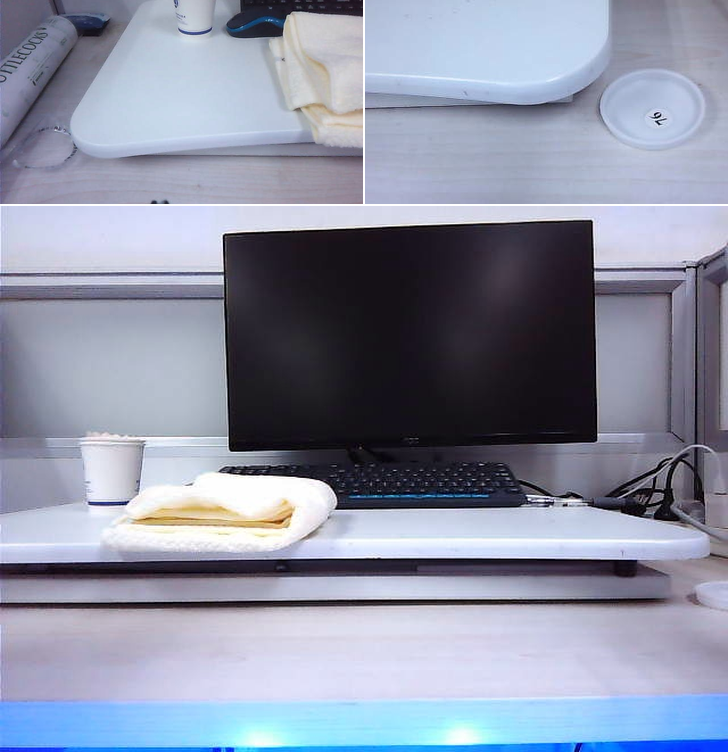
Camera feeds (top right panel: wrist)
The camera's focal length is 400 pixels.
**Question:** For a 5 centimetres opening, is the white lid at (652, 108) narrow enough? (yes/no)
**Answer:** no

